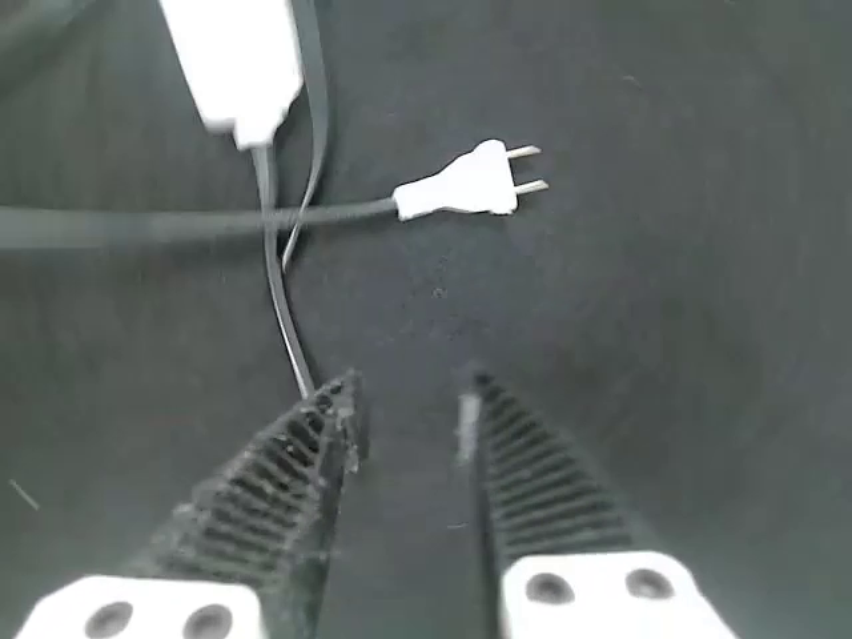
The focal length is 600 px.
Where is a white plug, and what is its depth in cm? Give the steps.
Position in the image: (477, 183)
Edges: (468, 153), (471, 212)
Span in the image = √((471 − 468)² + (212 − 153)²) = 59 px
True span ≈ 2.1 cm
Depth = focal length × true span / span in the image = 600 × 2.1 / 59 = 21.4 cm
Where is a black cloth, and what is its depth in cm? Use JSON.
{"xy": [660, 302], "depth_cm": 24.0}
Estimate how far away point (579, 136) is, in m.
0.227
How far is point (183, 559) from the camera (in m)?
0.082
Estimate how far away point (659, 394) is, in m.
0.242
